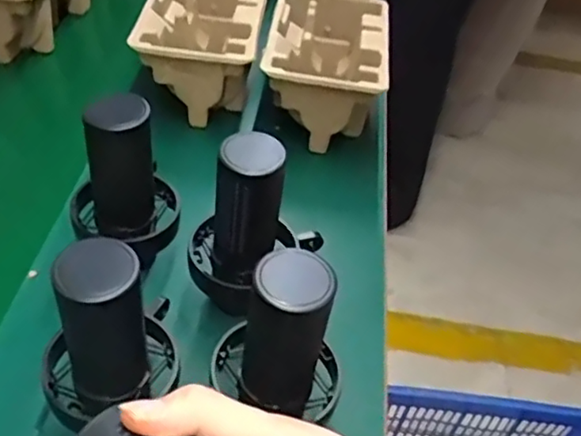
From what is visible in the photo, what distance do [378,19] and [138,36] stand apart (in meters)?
0.294

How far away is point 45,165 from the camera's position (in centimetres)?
87.2

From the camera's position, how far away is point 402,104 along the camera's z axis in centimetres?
162.6

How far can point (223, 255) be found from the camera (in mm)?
537

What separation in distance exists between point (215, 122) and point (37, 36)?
0.276 metres

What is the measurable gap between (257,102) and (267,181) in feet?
1.064

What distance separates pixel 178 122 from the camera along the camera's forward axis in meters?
0.765

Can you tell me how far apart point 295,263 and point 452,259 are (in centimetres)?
148.9

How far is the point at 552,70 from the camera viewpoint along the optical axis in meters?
2.229

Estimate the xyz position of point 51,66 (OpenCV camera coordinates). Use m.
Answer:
(-0.338, -0.214, 0.879)

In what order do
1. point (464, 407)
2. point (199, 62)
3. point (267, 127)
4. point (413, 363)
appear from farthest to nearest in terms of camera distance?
point (413, 363)
point (464, 407)
point (267, 127)
point (199, 62)

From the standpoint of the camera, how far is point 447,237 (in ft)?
6.059

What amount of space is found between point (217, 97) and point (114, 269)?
394mm

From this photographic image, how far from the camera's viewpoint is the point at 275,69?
2.234 feet

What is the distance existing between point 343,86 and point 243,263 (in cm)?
25.8

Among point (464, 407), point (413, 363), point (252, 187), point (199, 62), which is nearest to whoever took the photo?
point (252, 187)

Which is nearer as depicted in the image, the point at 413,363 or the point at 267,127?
the point at 267,127

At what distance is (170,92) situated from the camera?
0.742 meters

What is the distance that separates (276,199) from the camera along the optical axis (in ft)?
1.644

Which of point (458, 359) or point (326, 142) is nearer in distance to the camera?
point (326, 142)

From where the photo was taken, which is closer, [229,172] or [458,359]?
[229,172]

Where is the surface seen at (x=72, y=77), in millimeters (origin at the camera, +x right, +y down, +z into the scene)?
(-317, -203, 905)

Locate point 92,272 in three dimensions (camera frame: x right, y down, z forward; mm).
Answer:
(-124, 34, 384)
